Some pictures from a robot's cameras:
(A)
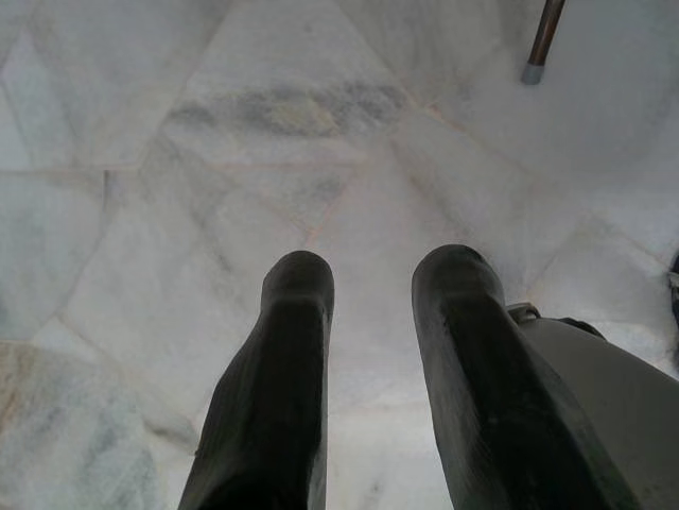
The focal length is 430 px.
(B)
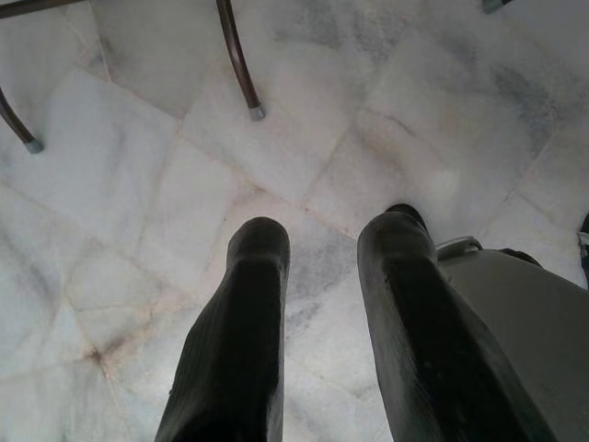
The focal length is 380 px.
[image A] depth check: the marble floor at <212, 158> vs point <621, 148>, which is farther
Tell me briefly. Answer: The marble floor at <212, 158> is the farther one.
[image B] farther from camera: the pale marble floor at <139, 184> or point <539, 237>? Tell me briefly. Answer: The more distant is the pale marble floor at <139, 184>.
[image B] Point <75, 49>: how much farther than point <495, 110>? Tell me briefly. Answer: 11.7 centimeters farther.
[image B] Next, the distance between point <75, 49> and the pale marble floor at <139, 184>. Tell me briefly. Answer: approx 26.8 centimeters
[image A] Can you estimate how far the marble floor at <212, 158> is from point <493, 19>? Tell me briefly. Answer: Just about 44.3 centimeters.
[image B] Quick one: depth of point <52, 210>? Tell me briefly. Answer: Maybe 71.5 centimeters.
